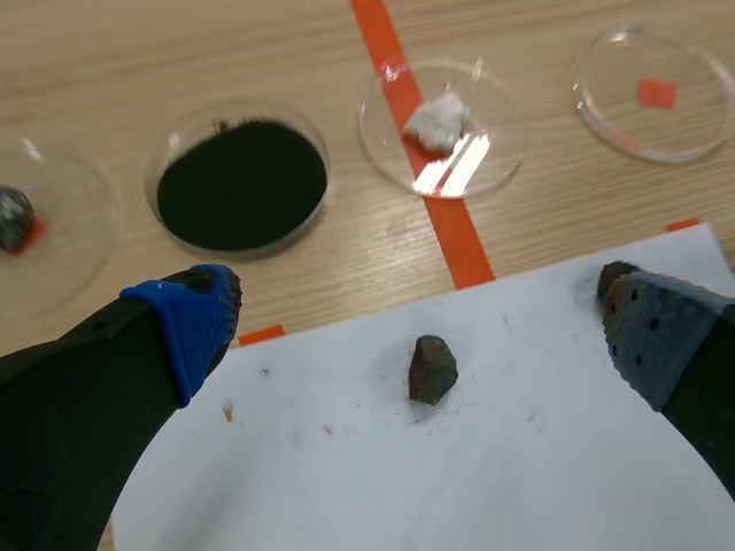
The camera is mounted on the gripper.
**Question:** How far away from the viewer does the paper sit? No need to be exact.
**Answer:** about 185 millimeters

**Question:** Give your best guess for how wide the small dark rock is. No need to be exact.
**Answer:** about 22 millimeters

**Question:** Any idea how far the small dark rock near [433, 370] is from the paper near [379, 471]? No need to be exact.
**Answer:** about 48 millimeters

